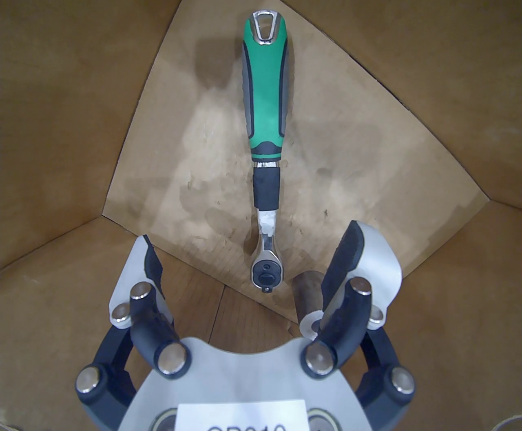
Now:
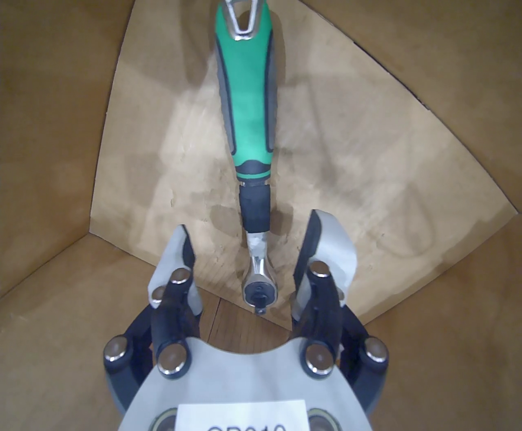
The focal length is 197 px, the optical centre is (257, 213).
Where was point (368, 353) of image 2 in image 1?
on the gripper
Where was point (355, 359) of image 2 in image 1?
on the gripper
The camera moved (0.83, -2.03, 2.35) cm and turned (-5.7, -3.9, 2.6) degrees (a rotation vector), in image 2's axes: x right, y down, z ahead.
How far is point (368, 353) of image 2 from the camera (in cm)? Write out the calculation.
In image 1: it moves with the camera, so can't triangulate
Depth: about 6.9 cm
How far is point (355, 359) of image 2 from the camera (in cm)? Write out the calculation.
In image 1: it moves with the camera, so can't triangulate
Depth: about 7.5 cm
